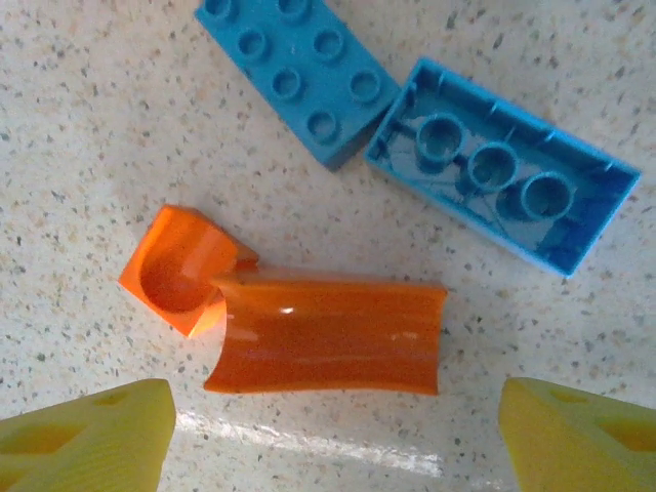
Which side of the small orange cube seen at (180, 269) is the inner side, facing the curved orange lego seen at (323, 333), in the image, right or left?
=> right
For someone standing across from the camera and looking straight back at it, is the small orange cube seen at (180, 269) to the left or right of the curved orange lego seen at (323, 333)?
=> right
